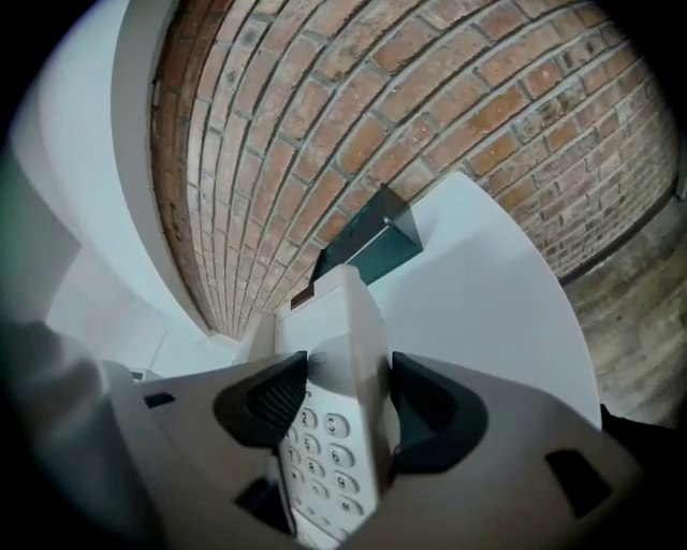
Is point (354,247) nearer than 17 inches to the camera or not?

Yes

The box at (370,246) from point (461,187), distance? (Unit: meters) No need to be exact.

0.19 meters

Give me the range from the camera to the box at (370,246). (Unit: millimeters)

239 millimeters

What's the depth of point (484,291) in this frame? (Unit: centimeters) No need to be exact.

14 centimeters

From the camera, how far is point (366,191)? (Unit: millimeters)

312 millimeters

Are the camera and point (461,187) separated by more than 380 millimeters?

No

